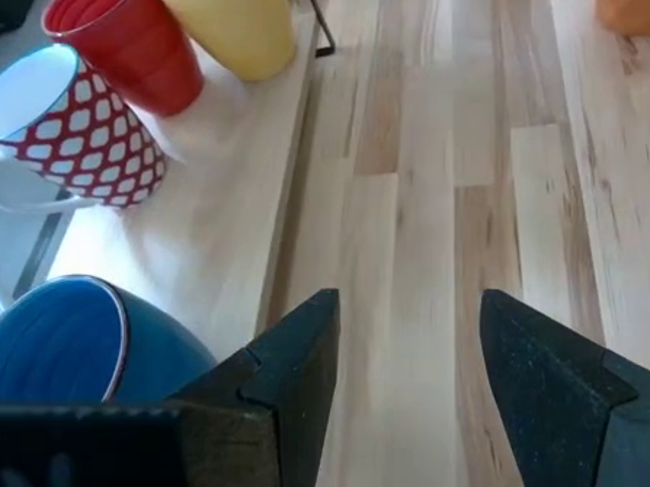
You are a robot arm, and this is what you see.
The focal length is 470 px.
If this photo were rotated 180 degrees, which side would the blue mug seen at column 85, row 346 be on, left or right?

Right.

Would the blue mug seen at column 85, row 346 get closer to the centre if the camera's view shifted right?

No.

